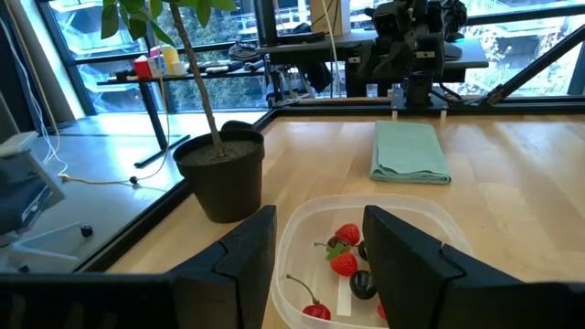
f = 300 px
> Does the hand's line of travel pass the stem at (218, 145) at a distance of 2 inches or less? Answer yes or no.
no
> Does the hand's line of travel pass the red strawberry at (344, 263) at a distance of 2 inches or less? Answer yes or no.
no
> Tell me how far into the scene the stem at (218, 145) sits, measured from the camera.
15.3 inches
> In the approach direction, what's the distance between the fingertips and the red strawberry at (344, 263)?
5.6 inches
